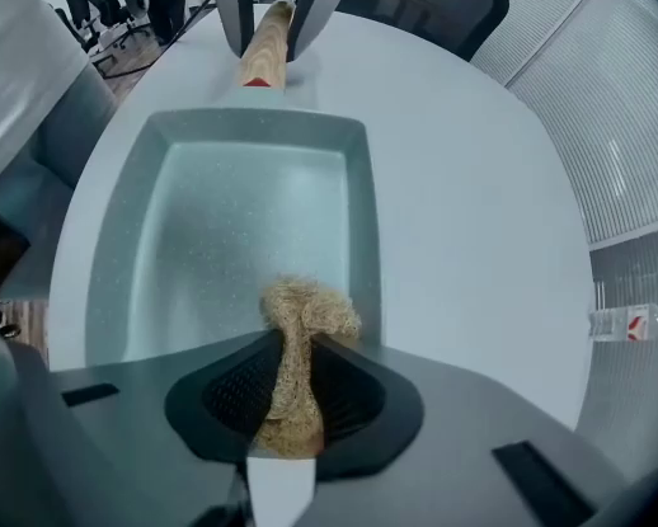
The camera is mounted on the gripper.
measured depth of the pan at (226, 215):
10.7 centimeters
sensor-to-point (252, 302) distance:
10.5 centimeters
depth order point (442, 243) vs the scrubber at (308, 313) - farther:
point (442, 243)
